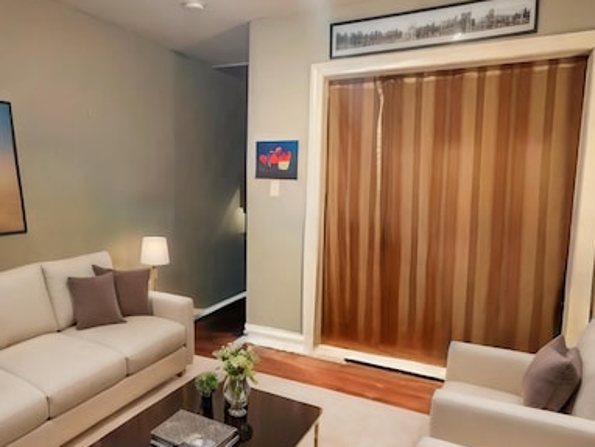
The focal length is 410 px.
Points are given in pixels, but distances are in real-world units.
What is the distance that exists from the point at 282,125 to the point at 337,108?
1.55ft

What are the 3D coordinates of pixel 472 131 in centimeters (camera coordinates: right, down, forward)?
(124, -67, 308)

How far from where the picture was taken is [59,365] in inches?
88.0

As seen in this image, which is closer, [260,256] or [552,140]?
[552,140]

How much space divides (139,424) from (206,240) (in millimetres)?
2976

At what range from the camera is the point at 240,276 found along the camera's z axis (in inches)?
216

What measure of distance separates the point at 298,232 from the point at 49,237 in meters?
1.98

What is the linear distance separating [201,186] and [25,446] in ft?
10.1

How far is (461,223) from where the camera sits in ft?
10.4

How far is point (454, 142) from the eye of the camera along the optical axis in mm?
3138

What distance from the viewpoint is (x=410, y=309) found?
3.42 meters

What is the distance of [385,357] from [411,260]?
0.85 meters

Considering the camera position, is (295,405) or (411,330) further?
(411,330)

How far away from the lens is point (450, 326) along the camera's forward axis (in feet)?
10.8

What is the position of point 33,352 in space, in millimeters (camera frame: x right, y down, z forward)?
(-1584, 770, 2341)

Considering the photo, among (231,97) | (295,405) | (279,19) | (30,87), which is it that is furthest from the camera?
(231,97)

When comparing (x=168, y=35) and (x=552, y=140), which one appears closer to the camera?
(x=552, y=140)

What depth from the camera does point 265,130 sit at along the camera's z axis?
351 centimetres

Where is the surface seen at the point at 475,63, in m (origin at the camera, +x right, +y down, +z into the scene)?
(1.20, -1.10, 2.92)

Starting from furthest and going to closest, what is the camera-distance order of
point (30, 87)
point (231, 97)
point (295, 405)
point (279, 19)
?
1. point (231, 97)
2. point (279, 19)
3. point (30, 87)
4. point (295, 405)

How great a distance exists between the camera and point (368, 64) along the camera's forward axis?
3.13 metres

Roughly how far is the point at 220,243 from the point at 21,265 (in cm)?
241

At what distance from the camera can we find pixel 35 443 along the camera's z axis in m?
1.96
